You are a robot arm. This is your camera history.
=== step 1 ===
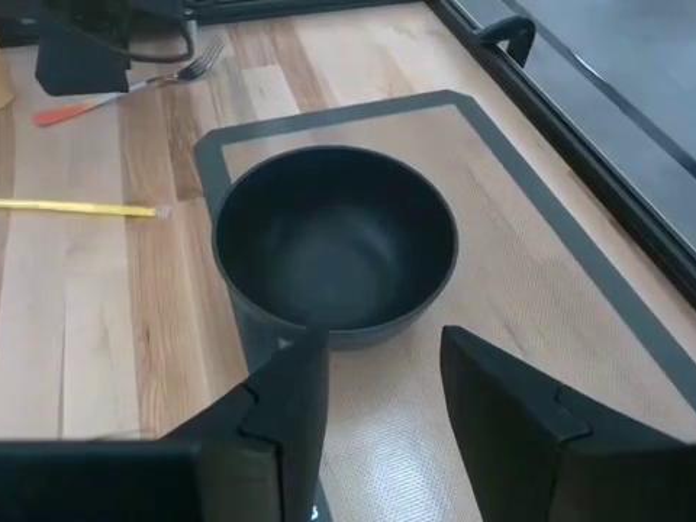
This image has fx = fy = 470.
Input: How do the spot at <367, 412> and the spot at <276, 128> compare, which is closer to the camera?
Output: The spot at <367, 412>
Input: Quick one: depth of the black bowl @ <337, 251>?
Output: 34.4 cm
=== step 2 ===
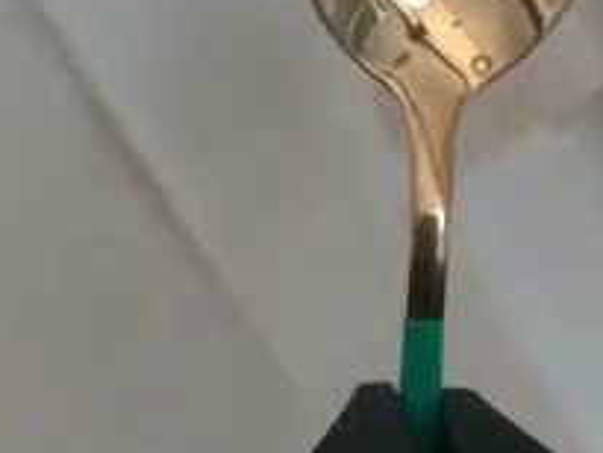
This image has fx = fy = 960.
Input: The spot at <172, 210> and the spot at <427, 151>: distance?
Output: 8.4 cm
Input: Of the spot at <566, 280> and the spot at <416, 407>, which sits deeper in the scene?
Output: The spot at <566, 280>
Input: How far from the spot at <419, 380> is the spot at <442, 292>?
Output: 1.0 cm
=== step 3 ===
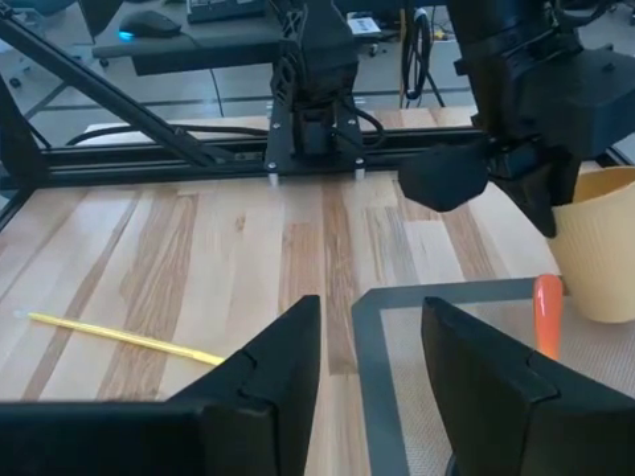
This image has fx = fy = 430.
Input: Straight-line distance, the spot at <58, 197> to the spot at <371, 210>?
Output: 38.4 cm
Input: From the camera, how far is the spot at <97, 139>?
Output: 62.6 cm
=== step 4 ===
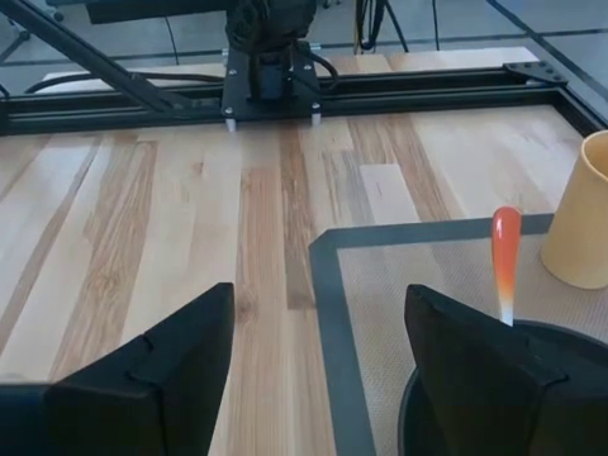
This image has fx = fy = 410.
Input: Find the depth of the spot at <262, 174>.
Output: 44.9 cm
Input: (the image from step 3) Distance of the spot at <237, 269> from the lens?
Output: 42.4 cm
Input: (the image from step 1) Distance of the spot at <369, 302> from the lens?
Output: 32.6 cm
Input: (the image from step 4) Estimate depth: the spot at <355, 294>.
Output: 33.8 cm
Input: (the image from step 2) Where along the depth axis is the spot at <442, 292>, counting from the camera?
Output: 10.4 cm
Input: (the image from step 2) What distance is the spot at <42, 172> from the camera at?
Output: 17.5 cm
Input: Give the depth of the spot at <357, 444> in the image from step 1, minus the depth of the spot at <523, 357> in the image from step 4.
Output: 21.4 cm
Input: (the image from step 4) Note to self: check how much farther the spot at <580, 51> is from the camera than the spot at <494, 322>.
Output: 260.4 cm
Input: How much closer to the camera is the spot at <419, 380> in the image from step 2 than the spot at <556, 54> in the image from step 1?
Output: 231.2 cm
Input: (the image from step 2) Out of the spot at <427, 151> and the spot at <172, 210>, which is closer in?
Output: The spot at <427, 151>
